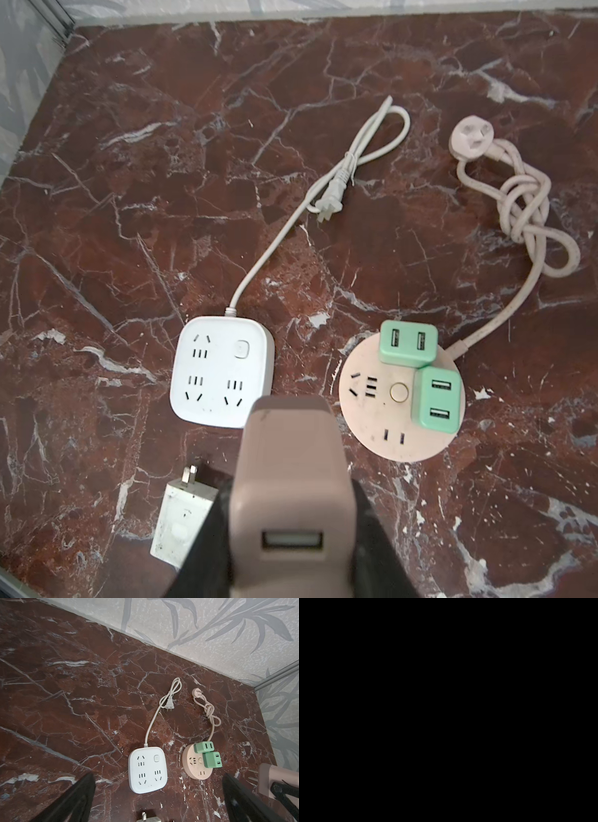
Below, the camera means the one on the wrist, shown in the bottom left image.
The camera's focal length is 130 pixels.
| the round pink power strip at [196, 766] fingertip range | 32.6 centimeters |
